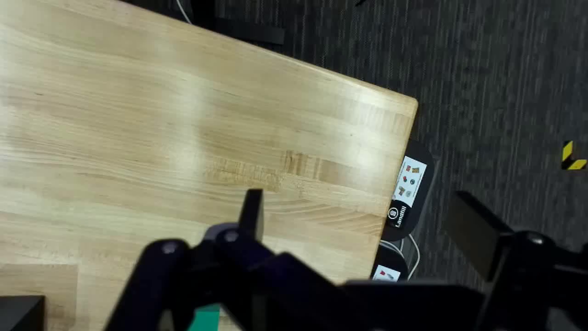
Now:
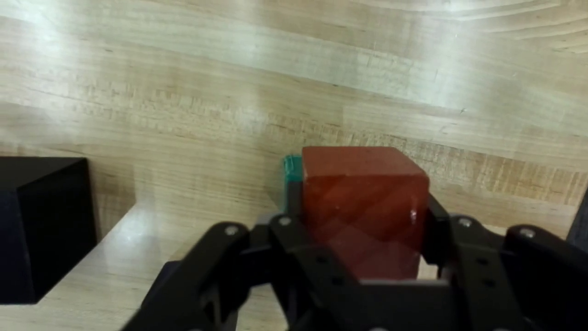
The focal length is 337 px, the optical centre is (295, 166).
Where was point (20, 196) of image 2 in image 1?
out of view
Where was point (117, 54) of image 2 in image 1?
[75, 233]
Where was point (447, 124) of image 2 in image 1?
hidden
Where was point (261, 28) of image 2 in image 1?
[169, 218]
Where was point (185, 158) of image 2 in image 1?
[113, 294]
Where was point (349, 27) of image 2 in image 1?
[221, 218]
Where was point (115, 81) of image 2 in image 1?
[71, 248]
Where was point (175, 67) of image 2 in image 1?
[113, 240]
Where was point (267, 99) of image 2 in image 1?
hidden
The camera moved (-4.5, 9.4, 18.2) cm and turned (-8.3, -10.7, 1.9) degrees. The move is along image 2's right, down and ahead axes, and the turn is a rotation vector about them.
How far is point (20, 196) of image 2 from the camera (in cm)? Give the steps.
Same point in image 1: out of view, so can't triangulate
Depth ~ 17.1 cm
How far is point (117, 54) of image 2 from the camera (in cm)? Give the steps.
Same point in image 1: (75, 233)
Lens distortion: small
Without the rotation = (75, 233) rotated by (8.3, 10.7, -1.9) degrees = (160, 185)
Shift in y = 185 - 54 = 131 px
Pixels from centre = 185 - 166 = 19 px
Depth = (focal length * move down - pixels from centre * move ahead) / shift = (337 * 9.4 - 19 * 18.2) / 131 = (3167.8 - 345.8) / 131 = 2822 / 131 = 21.5 cm
